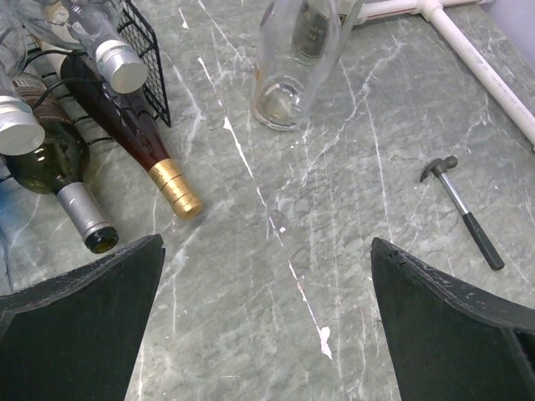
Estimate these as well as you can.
If the image were flipped only top to bottom, which side of the wine bottle @ (46, 170) would the gold cap @ (186, 205) be on, right or left? -> right
I want a half-size crop that includes the wine bottle @ (46, 170). Which half do I discard, right or left? -> right
A stop to keep the gold cap @ (186, 205) from being shoved away by the gripper should go on which side of the gold cap @ (186, 205), right or left, in the camera's view? -> left
